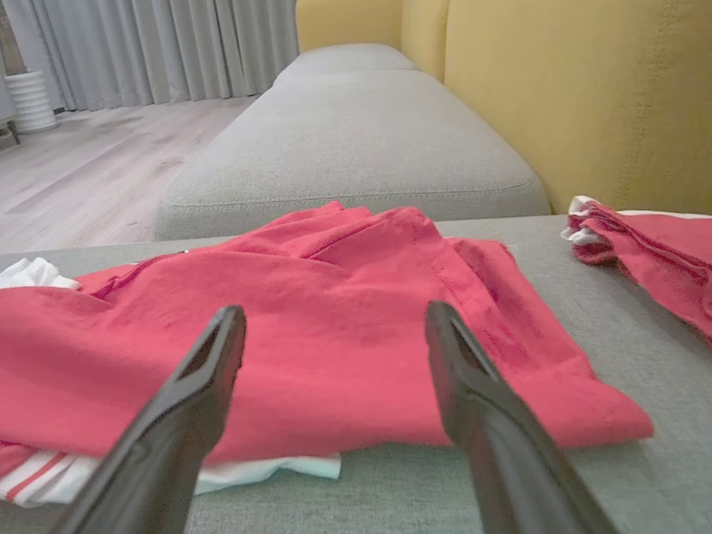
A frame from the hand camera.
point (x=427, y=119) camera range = 794 millimetres
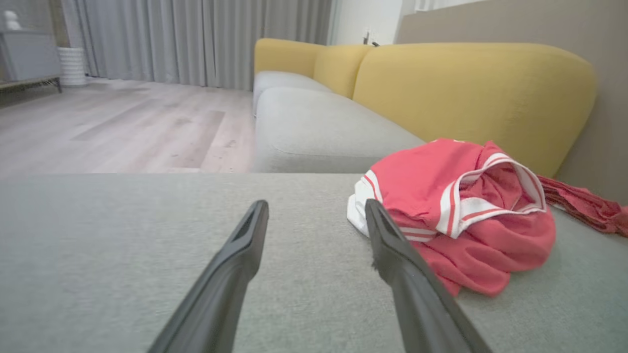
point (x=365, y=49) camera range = 1587 millimetres
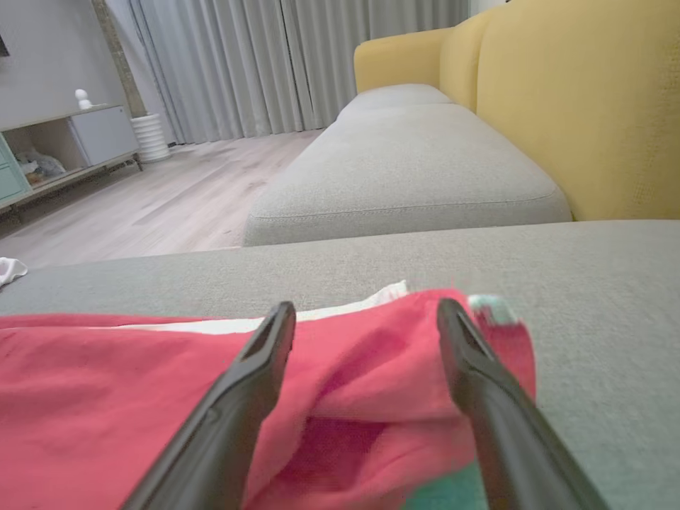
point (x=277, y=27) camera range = 3295 millimetres
